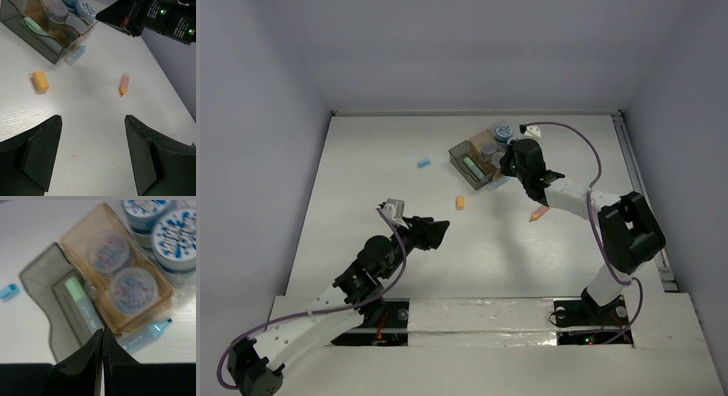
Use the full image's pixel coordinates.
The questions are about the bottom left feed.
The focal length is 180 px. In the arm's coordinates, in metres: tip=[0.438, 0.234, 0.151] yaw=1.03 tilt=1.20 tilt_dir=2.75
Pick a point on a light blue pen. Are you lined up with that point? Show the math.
Light blue pen: pixel (148, 335)
Spot straight below the gripper: (136, 344)
Offset right in the image: about 0.017 m
Offset up in the image: about 0.012 m
Image right, in the arm's axes = (cos(yaw), sin(yaw)) = (cos(1.03), sin(1.03)) = (0.515, 0.857)
Image up, in the arm's axes = (-sin(yaw), cos(yaw)) = (-0.857, 0.515)
Move = offset right * image right + offset up * image up = 0.017 * (0.515, 0.857) + 0.012 * (-0.857, 0.515) = (-0.002, 0.021) m
Goal = tip + move = (0.438, 0.234) + (-0.002, 0.021) = (0.436, 0.255) m
Length of the move = sqrt((-0.002)^2 + 0.021^2) = 0.021 m
Lined up (within 0.02 m)? 0.021 >= 0.02, so no
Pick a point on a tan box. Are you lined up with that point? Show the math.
Tan box: pixel (156, 306)
Spot straight below the gripper: (136, 344)
Offset right in the image: about 0.038 m
Offset up in the image: about 0.033 m
Image right, in the arm's axes = (cos(yaw), sin(yaw)) = (cos(1.03), sin(1.03)) = (0.515, 0.857)
Image up, in the arm's axes = (-sin(yaw), cos(yaw)) = (-0.857, 0.515)
Move = offset right * image right + offset up * image up = 0.038 * (0.515, 0.857) + 0.033 * (-0.857, 0.515) = (-0.009, 0.050) m
Goal = tip + move = (0.438, 0.234) + (-0.009, 0.050) = (0.429, 0.284) m
Length of the move = sqrt((-0.009)^2 + 0.050^2) = 0.051 m
Lined up (within 0.02 m)? 0.051 >= 0.02, so no
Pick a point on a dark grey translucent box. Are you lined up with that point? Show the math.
Dark grey translucent box: pixel (39, 288)
Spot straight below the gripper: (136, 344)
Offset right in the image: about -0.146 m
Offset up in the image: about 0.094 m
Image right, in the arm's axes = (cos(yaw), sin(yaw)) = (cos(1.03), sin(1.03)) = (0.515, 0.857)
Image up, in the arm's axes = (-sin(yaw), cos(yaw)) = (-0.857, 0.515)
Move = offset right * image right + offset up * image up = -0.146 * (0.515, 0.857) + 0.094 * (-0.857, 0.515) = (-0.156, -0.077) m
Goal = tip + move = (0.438, 0.234) + (-0.156, -0.077) = (0.282, 0.157) m
Length of the move = sqrt((-0.156)^2 + (-0.077)^2) = 0.174 m
Lined up (within 0.02 m)? 0.174 >= 0.02, so no
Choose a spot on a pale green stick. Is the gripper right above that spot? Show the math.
Pale green stick: pixel (74, 287)
Spot straight below the gripper: (136, 344)
Offset right in the image: about -0.088 m
Offset up in the image: about 0.093 m
Image right, in the arm's axes = (cos(yaw), sin(yaw)) = (cos(1.03), sin(1.03)) = (0.515, 0.857)
Image up, in the arm's axes = (-sin(yaw), cos(yaw)) = (-0.857, 0.515)
Move = offset right * image right + offset up * image up = -0.088 * (0.515, 0.857) + 0.093 * (-0.857, 0.515) = (-0.125, -0.028) m
Goal = tip + move = (0.438, 0.234) + (-0.125, -0.028) = (0.313, 0.206) m
Length of the move = sqrt((-0.125)^2 + (-0.028)^2) = 0.128 m
Lined up (within 0.02 m)? 0.128 >= 0.02, so no
